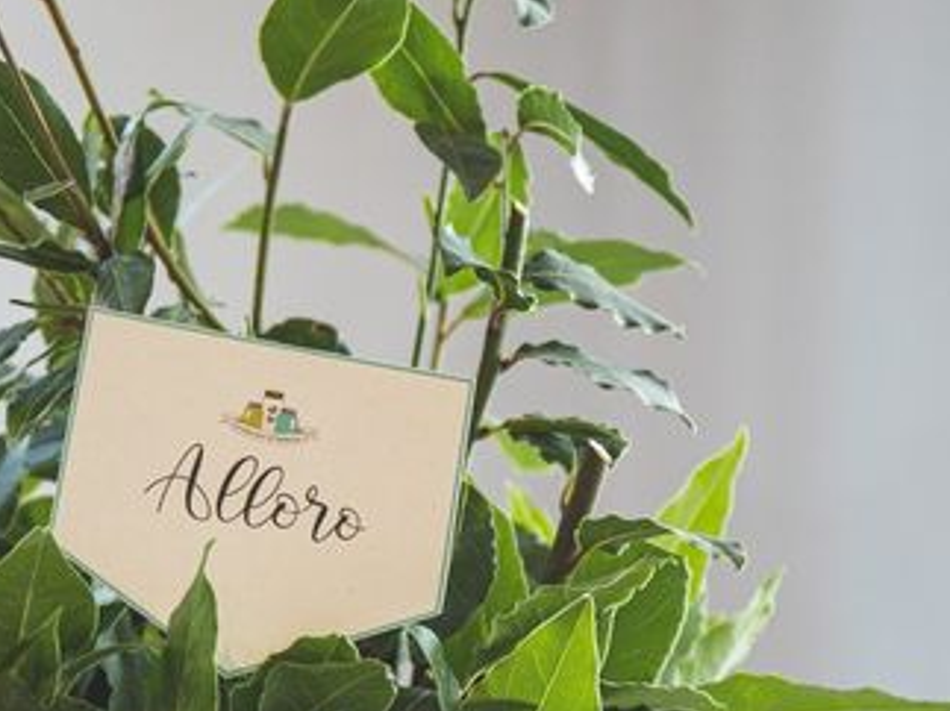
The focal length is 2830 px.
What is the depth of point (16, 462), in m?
0.76
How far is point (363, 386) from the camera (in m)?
0.66
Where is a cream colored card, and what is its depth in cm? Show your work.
Pixel: (260, 483)
Endpoints: (69, 436), (454, 527)
Span in pixels = √((454 - 69)² + (527 - 436)²) = 396 px
Actual span ≈ 9.2 cm
Depth = focal length · actual span / span in pixels = 2830 · 9.2 / 396 = 65.7 cm
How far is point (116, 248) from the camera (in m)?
0.71
